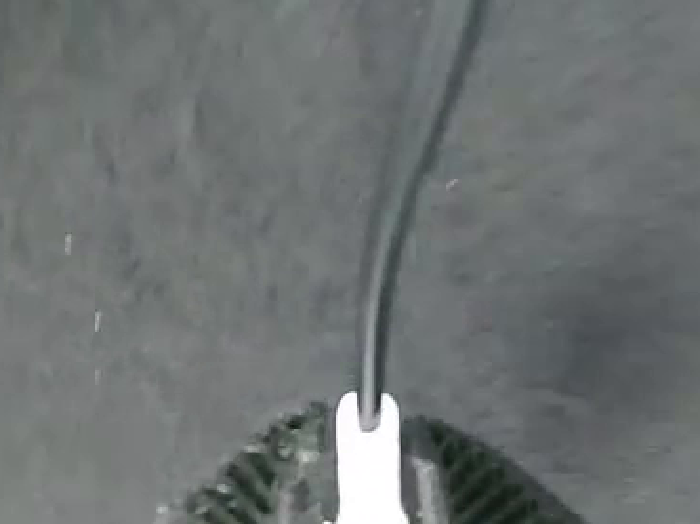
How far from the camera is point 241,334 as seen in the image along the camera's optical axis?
0.175m

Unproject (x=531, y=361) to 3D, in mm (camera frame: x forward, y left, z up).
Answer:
(166, -35, -19)

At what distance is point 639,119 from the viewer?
0.457ft

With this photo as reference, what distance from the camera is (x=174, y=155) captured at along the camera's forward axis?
0.158 metres

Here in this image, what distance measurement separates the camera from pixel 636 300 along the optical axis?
0.155 metres

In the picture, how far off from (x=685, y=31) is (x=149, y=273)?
10.5 centimetres

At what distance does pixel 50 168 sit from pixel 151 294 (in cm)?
2.9

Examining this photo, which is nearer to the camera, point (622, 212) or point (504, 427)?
point (622, 212)

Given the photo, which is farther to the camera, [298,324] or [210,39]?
[298,324]

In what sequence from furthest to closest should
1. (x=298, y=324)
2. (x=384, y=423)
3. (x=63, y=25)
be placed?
1. (x=298, y=324)
2. (x=63, y=25)
3. (x=384, y=423)

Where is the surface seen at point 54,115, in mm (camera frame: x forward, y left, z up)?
(158, 51, 25)

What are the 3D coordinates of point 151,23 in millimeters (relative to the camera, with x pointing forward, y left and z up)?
(147, 32, 38)

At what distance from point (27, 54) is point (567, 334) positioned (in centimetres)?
10.7

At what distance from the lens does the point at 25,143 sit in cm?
16.2

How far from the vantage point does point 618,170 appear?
14.4 cm

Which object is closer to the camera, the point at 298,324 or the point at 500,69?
the point at 500,69

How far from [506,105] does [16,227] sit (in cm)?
9.5

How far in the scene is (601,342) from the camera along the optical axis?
161 mm

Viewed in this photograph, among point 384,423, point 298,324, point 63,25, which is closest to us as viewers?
point 384,423

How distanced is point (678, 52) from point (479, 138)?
1.33 inches

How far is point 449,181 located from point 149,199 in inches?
2.17

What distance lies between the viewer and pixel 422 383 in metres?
0.173

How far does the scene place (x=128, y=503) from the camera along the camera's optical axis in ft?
0.671
